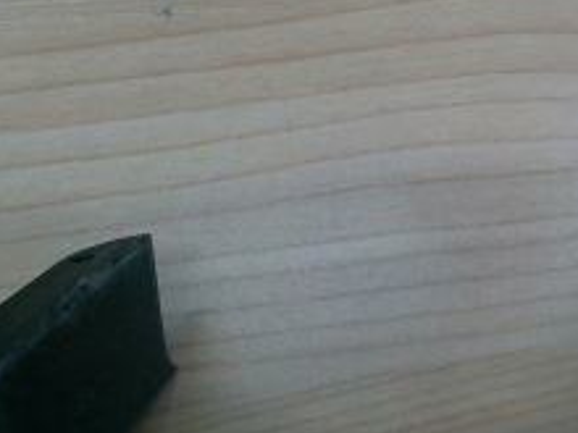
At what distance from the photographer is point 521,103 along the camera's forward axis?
0.383 feet

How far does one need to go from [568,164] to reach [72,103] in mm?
105

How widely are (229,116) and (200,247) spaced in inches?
1.20

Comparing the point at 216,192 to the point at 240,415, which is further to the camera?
the point at 216,192

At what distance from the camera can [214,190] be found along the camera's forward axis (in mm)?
117

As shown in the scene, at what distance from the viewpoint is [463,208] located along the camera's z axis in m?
0.11

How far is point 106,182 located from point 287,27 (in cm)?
5.3

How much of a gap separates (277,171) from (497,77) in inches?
2.06

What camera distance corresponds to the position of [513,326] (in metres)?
0.10

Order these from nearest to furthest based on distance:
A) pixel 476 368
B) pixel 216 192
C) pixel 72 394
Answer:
pixel 72 394, pixel 476 368, pixel 216 192

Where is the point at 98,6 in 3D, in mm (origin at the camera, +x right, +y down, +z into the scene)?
(-44, -49, 145)

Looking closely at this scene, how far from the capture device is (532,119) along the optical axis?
0.376 feet

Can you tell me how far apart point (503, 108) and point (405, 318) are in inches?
2.02

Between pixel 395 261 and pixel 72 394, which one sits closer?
pixel 72 394

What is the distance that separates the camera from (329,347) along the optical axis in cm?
9.9

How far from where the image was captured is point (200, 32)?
0.14 meters

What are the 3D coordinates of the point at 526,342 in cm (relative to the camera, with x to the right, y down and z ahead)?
(4.1, 2.2, 9.4)

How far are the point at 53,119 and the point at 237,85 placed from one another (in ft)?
0.13

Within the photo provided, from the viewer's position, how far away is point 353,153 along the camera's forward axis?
0.12 meters

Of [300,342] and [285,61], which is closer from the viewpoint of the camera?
[300,342]

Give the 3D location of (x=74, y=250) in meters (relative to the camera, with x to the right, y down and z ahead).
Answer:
(-0.040, 0.007, 0.115)

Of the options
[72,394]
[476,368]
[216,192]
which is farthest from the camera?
[216,192]

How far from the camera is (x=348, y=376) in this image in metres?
0.10
